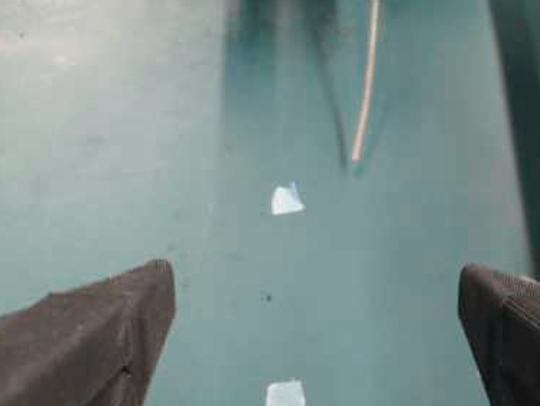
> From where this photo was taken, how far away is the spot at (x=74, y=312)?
roughly 5.3 inches
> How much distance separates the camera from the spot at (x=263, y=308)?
roughly 10.1 inches
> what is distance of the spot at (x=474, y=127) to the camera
roughly 11.9 inches
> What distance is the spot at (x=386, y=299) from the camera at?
roughly 10.2 inches
